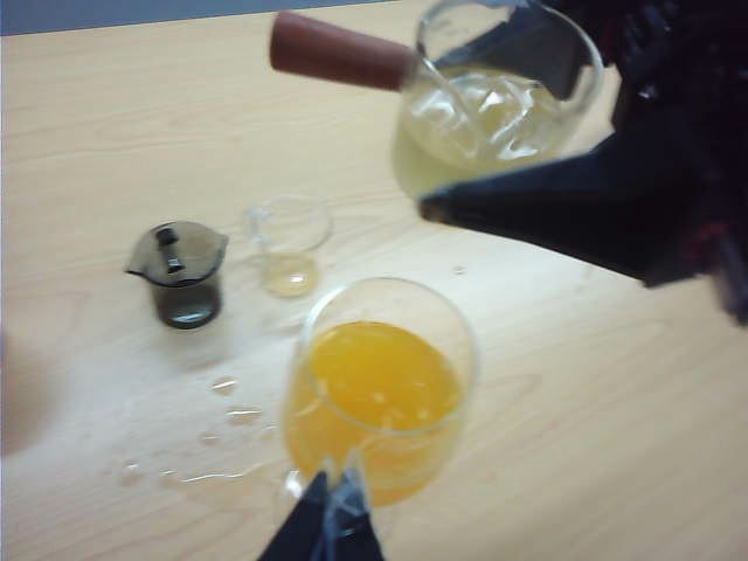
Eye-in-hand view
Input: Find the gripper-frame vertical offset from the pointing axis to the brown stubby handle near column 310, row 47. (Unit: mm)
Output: 62 up
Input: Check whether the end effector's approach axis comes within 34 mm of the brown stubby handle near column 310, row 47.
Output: nope
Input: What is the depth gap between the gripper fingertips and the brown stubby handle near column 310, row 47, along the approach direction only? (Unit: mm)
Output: 121
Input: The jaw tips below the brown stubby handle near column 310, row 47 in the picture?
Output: yep
